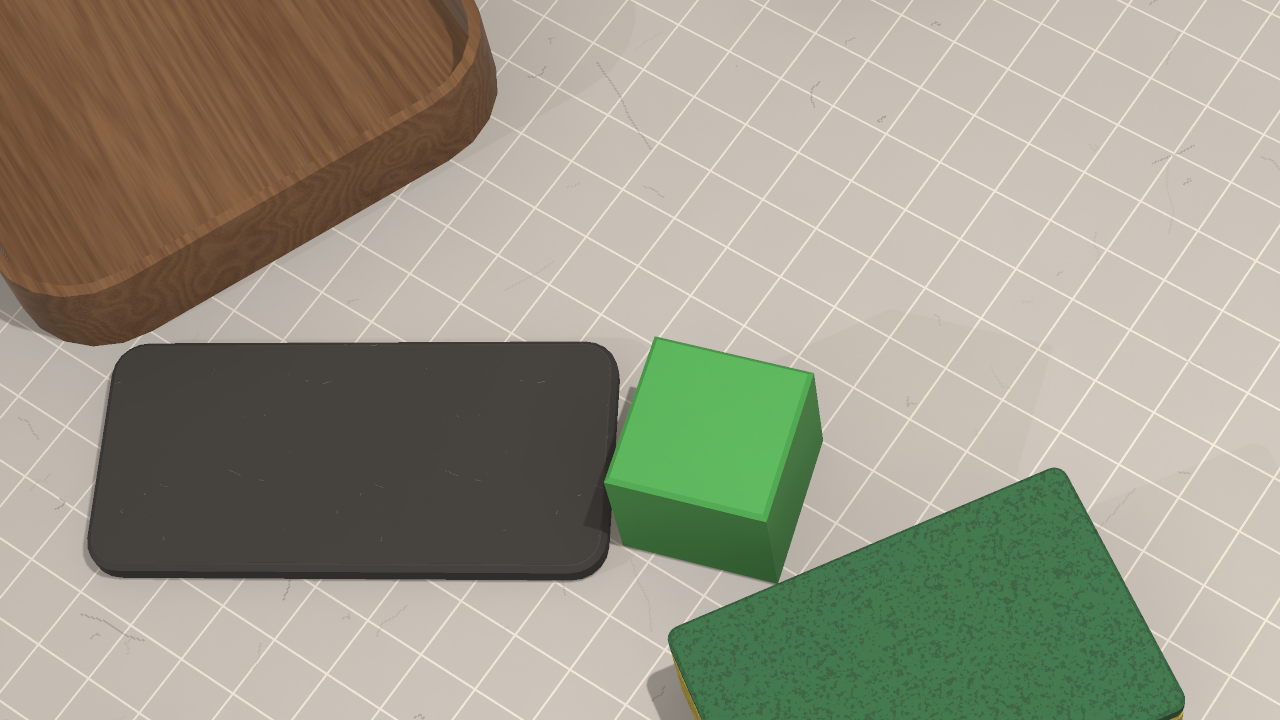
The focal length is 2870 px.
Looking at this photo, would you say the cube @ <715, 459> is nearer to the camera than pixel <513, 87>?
yes
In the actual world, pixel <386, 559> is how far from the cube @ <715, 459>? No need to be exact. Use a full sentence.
As the crow flies, pixel <386, 559> to the cube @ <715, 459> is 4 inches.
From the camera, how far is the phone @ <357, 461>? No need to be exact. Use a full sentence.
The phone @ <357, 461> lies at roughly 31 inches from the camera.
